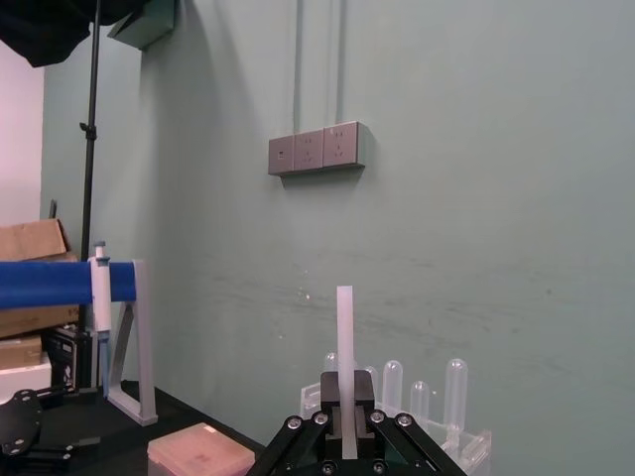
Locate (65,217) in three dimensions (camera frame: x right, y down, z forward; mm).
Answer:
(-1379, -144, 2092)

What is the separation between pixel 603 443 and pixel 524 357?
14.5cm

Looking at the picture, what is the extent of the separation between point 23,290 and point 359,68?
74.7 centimetres

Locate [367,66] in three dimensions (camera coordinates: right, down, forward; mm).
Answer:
(100, -384, 840)

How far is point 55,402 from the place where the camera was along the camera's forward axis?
0.43 metres

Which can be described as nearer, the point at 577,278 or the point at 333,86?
the point at 577,278

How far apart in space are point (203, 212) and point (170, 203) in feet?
0.72

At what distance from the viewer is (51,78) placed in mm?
2345

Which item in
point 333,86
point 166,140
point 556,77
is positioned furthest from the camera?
point 166,140

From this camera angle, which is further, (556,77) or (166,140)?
(166,140)

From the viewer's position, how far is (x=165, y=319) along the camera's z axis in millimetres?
1363

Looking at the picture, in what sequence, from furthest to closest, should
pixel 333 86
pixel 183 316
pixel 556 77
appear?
1. pixel 183 316
2. pixel 333 86
3. pixel 556 77

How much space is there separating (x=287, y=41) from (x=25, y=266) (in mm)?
791

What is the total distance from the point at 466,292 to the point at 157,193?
117.2 centimetres

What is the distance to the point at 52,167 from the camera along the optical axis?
2.28 meters

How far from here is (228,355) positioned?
112.1cm

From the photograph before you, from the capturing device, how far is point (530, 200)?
0.62m

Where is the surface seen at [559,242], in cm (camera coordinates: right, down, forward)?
(36.4, -0.3, 59.4)

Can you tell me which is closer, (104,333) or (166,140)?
(104,333)

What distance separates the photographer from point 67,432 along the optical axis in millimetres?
626

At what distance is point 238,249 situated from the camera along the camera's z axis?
1.11 meters

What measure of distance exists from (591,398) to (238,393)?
0.84m

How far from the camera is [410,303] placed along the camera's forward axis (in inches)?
29.72
